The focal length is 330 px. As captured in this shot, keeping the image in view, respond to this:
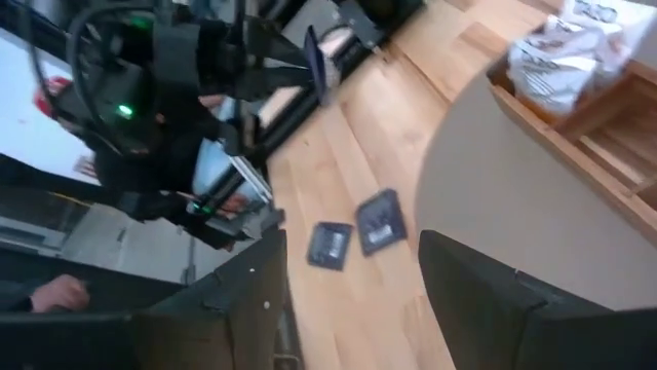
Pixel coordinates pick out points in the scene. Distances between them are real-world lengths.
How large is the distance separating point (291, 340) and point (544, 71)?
42.1 centimetres

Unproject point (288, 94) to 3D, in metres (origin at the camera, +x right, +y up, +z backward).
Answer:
(-0.083, 0.212, -0.753)

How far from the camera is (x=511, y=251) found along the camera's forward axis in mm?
306

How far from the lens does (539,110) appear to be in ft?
0.99

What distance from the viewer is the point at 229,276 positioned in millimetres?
70

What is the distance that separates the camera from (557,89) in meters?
0.27

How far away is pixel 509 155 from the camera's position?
34.3cm

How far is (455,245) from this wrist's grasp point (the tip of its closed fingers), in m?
0.03

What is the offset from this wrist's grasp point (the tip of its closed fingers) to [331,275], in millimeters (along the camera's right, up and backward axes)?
(-3, -101, -342)

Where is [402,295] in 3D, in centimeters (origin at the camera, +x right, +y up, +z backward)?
(8.5, -11.8, -36.5)

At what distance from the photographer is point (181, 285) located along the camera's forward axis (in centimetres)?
253.5

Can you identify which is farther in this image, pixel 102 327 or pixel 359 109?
pixel 359 109

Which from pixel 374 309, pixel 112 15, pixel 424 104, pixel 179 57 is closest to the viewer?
pixel 179 57

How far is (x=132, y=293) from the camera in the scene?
2.17 meters

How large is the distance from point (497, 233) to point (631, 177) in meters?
0.11

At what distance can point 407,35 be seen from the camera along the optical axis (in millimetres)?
544

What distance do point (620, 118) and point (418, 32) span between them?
1.081ft

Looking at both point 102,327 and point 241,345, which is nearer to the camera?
point 102,327

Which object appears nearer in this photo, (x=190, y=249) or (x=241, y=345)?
(x=241, y=345)

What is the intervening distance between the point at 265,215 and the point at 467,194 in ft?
1.23

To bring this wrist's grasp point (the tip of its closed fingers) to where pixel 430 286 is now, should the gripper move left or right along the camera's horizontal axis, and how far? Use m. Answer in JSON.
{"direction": "right", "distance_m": 0.020}

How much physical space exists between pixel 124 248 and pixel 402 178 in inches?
183.40

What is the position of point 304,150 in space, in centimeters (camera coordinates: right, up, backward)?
(-3.9, 6.9, -62.2)

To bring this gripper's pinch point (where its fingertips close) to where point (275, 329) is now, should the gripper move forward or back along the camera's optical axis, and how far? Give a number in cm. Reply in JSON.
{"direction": "back", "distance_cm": 1.8}

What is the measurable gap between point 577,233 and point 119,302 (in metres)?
2.42

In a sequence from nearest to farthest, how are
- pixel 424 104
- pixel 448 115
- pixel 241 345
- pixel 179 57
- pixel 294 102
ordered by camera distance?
pixel 241 345, pixel 179 57, pixel 448 115, pixel 424 104, pixel 294 102

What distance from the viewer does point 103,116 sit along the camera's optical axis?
0.921ft
